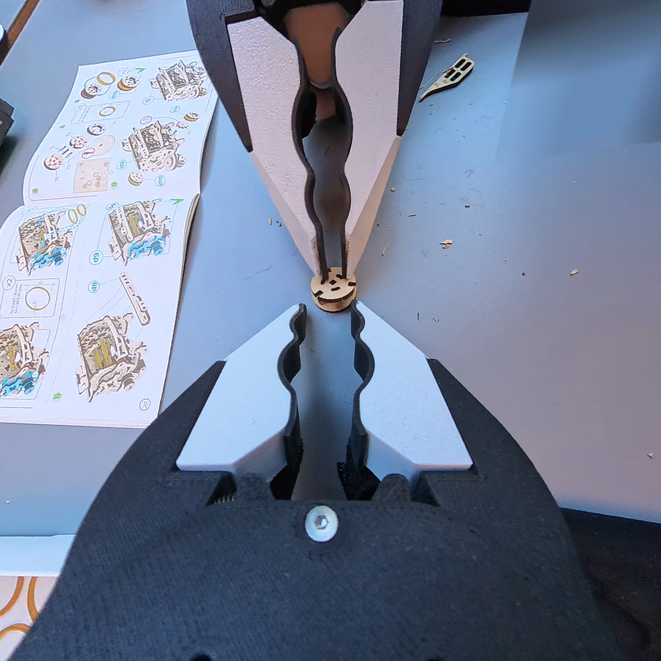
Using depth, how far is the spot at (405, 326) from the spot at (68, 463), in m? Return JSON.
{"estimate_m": 0.197}
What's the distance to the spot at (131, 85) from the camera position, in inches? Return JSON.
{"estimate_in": 9.3}
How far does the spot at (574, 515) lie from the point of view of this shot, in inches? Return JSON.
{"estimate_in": 4.4}
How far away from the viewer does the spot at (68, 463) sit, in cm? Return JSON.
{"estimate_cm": 15.0}
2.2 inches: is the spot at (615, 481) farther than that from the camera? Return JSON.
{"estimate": true}
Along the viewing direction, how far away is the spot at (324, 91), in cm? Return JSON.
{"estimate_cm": 15.2}
